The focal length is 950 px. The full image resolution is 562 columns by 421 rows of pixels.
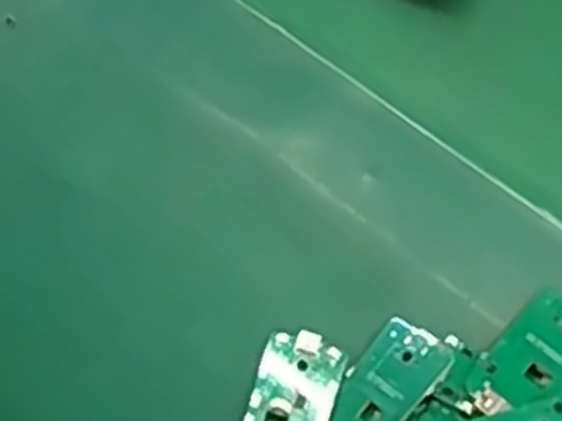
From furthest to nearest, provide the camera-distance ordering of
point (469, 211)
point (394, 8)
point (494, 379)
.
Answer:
point (394, 8) → point (469, 211) → point (494, 379)

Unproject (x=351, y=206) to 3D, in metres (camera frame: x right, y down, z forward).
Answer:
(0.029, -0.002, 0.401)

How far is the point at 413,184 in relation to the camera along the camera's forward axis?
0.403m

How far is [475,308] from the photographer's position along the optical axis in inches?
15.09

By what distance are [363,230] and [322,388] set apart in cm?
6.8

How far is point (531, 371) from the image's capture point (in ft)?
1.211

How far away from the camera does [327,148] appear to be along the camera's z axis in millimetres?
411

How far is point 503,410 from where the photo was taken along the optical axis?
35.4 cm

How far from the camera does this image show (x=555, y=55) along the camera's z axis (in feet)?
1.427

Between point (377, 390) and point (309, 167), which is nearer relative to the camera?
point (377, 390)

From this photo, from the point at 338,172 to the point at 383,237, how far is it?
34 mm

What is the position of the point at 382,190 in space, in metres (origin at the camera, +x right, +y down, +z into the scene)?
(0.043, -0.009, 0.404)

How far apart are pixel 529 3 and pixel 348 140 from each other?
11.2 cm

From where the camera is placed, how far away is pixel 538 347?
1.216ft

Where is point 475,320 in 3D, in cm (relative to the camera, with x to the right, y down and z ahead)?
(7.6, 4.3, 38.2)

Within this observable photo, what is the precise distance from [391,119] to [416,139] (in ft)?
0.045

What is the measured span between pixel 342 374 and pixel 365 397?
0.045 ft

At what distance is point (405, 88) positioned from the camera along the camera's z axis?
0.434 m

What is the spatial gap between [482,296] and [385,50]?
0.413ft

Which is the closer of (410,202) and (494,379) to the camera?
(494,379)

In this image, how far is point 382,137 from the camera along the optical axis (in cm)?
40.9

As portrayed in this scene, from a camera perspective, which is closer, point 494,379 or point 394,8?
point 494,379

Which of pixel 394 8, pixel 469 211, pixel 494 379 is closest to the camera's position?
pixel 494 379
